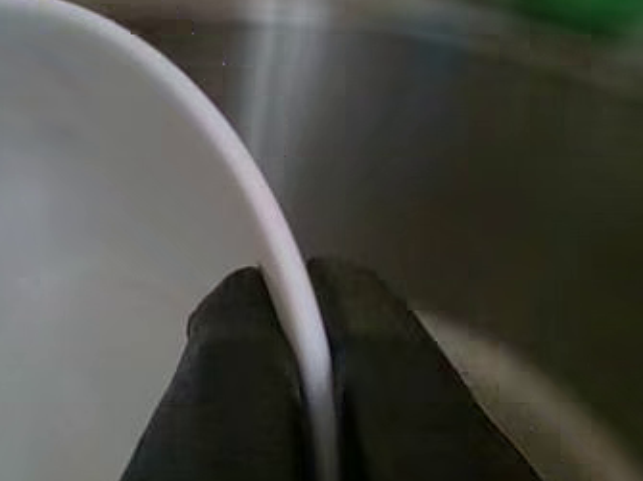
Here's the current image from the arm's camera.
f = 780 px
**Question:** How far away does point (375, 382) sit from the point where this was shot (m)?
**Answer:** approx. 0.068 m

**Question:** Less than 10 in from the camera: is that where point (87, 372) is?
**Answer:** yes

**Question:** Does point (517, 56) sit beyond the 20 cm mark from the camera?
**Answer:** yes

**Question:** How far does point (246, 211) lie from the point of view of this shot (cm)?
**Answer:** approx. 8.1 cm

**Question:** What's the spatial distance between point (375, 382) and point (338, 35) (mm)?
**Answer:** approx. 322 mm

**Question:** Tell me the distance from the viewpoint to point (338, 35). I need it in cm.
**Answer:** approx. 37.1 cm

